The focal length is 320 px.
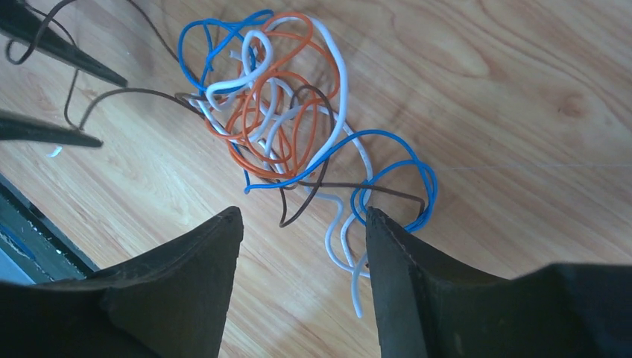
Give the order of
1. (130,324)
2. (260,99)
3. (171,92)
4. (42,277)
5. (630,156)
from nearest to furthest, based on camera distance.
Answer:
(130,324) → (630,156) → (260,99) → (171,92) → (42,277)

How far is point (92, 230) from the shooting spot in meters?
0.323

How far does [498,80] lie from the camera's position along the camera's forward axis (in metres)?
0.123

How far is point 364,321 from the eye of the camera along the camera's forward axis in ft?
0.664

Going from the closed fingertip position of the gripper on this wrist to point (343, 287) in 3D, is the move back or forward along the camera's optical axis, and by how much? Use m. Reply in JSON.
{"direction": "forward", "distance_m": 0.050}

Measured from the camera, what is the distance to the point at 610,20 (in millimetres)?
103

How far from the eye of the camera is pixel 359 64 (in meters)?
0.144

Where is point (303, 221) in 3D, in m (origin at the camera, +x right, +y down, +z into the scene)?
(-0.005, 0.027, 0.193)

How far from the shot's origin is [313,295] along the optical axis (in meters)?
0.214

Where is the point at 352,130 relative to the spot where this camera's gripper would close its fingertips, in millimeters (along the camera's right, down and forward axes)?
(26, -41, 8)

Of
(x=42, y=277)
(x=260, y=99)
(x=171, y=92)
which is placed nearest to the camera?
(x=260, y=99)

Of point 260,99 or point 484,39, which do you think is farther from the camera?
point 260,99

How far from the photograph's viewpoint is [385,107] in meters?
0.146

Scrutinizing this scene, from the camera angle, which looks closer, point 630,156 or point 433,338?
point 433,338

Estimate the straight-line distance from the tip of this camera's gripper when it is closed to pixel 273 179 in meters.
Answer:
0.043

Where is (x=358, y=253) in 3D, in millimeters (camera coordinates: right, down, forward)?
(26, 44, 184)

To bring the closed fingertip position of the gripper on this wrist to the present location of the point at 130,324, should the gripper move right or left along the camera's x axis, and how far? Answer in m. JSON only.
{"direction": "left", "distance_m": 0.029}

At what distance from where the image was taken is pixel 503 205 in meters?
0.139

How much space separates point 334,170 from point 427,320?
11.3 centimetres

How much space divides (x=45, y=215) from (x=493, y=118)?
0.448m

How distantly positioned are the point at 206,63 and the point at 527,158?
0.164m

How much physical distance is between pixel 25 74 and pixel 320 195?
0.925ft

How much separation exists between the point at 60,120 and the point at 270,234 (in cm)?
21.7

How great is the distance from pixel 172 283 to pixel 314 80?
0.369 ft

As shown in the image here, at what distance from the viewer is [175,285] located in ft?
0.260

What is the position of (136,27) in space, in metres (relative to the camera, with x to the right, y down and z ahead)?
(-0.108, -0.092, 0.195)

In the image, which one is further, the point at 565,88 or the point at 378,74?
the point at 378,74
